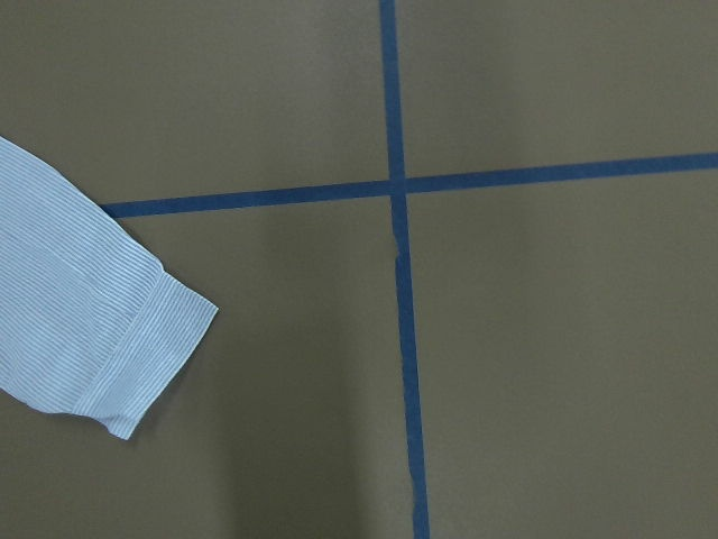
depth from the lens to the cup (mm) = No cup in this image
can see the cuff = Yes
